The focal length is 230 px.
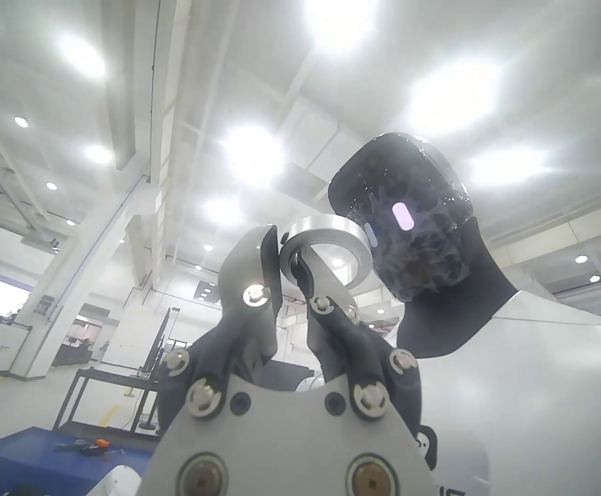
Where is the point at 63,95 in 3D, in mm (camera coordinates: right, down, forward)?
(-4053, -2711, 3573)

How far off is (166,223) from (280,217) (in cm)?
347.6

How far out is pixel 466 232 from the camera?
9.66 inches

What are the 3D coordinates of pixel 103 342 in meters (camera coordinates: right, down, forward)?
(-4.955, 2.492, 5.627)

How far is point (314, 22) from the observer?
8.534 ft

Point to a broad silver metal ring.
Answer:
[328, 231]

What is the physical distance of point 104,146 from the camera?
4.463m

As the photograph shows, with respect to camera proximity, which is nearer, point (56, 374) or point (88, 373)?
point (88, 373)

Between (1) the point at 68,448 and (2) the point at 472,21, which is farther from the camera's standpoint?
(2) the point at 472,21

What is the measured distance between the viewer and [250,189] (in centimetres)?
547.5

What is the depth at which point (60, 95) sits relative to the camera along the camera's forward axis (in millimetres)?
3570

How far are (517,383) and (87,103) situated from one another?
5937 millimetres

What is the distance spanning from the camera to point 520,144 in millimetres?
2812

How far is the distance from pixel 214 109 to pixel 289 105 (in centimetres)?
156.7

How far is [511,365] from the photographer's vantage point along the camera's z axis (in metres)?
0.161

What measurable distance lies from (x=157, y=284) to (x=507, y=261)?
8.717 meters

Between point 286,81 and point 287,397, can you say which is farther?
point 286,81

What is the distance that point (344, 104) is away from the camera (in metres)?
3.300
